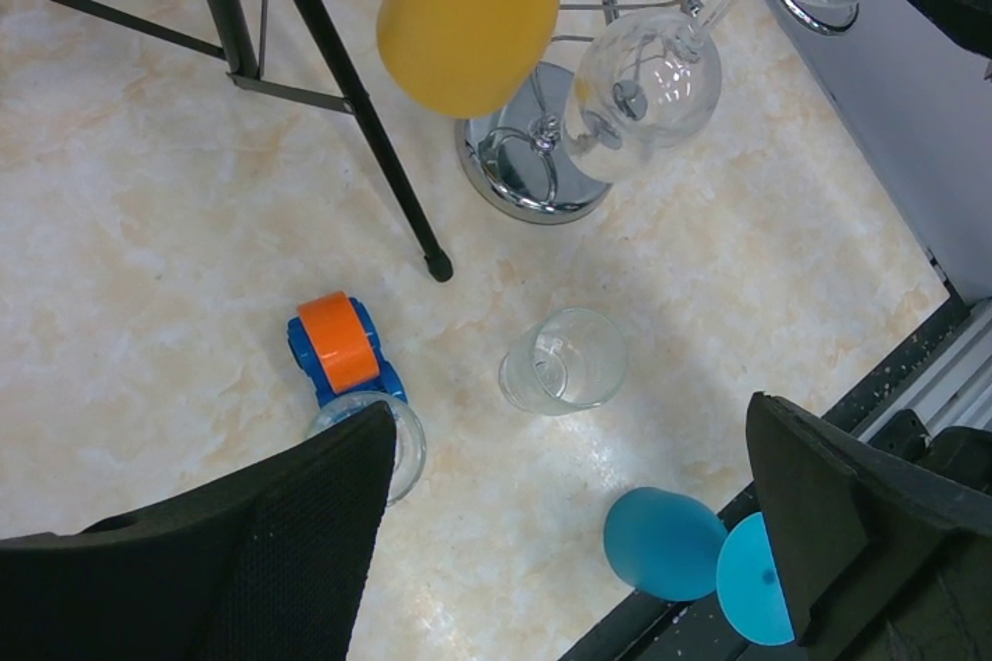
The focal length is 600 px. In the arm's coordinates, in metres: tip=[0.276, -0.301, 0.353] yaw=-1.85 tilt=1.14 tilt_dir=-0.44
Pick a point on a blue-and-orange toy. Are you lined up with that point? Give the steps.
Blue-and-orange toy: pixel (333, 340)
Going straight down, the gripper lands at: (433, 460)
Offset right in the picture ≈ -0.075 m
Offset up in the picture ≈ 0.071 m
Picture right, in the arm's axes = (cos(yaw), sin(yaw)) = (cos(-1.85), sin(-1.85)) = (-0.276, -0.961)
Picture up, in the arm's axes = (-sin(yaw), cos(yaw)) = (0.961, -0.276)
Move = offset right * picture right + offset up * picture up = -0.075 * (-0.276, -0.961) + 0.071 * (0.961, -0.276) = (0.089, 0.052) m
New position = tip + move = (0.276, -0.301) + (0.089, 0.052) = (0.365, -0.249) m
Distance to move = sqrt(0.089^2 + 0.052^2) = 0.103 m
Lined up (within 0.02 m)? 0.103 >= 0.02, so no
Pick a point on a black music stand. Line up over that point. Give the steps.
Black music stand: pixel (235, 52)
Going straight down, the gripper lands at: (433, 460)
Offset right in the picture ≈ -0.157 m
Offset up in the picture ≈ 0.268 m
Picture right, in the arm's axes = (cos(yaw), sin(yaw)) = (cos(-1.85), sin(-1.85)) = (-0.276, -0.961)
Picture up, in the arm's axes = (-sin(yaw), cos(yaw)) = (0.961, -0.276)
Move = offset right * picture right + offset up * picture up = -0.157 * (-0.276, -0.961) + 0.268 * (0.961, -0.276) = (0.301, 0.077) m
New position = tip + move = (0.276, -0.301) + (0.301, 0.077) = (0.577, -0.224) m
Distance to move = sqrt(0.301^2 + 0.077^2) = 0.311 m
Already lined up (within 0.02 m)? 0.311 >= 0.02, so no
